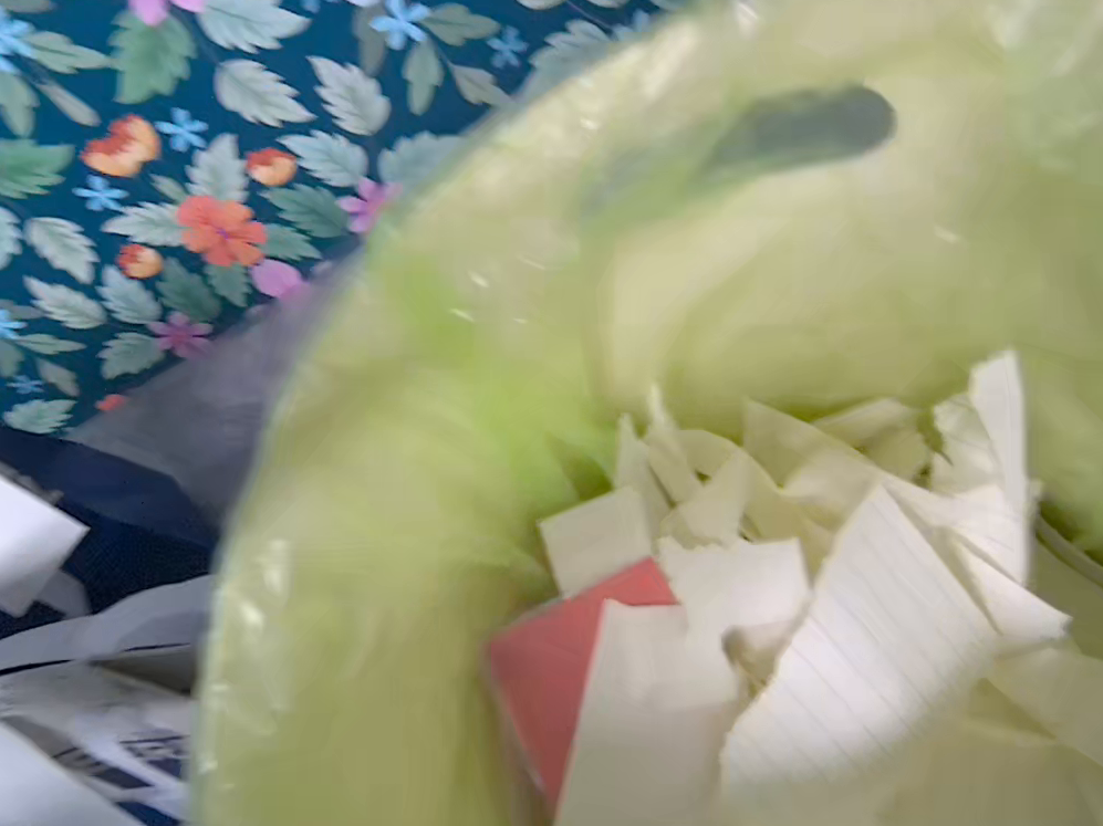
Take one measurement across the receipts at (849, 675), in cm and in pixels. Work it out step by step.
Physical span ≈ 5.4 cm
Edges: (787, 642), (936, 722)
Span in the image = √((936 - 787)² + (722 - 642)²) = 169 px
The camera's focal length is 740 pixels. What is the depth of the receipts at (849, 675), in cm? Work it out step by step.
Depth = focal length · physical span / span in the image = 740 · 5.4 / 169 = 23.6 cm
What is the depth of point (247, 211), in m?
0.662
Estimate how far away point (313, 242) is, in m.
0.705
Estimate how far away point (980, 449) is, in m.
0.239
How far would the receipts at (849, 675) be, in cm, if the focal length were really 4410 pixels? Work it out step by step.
Depth = focal length · physical span / span in the image = 4410 · 5.4 / 169 = 140.9 cm
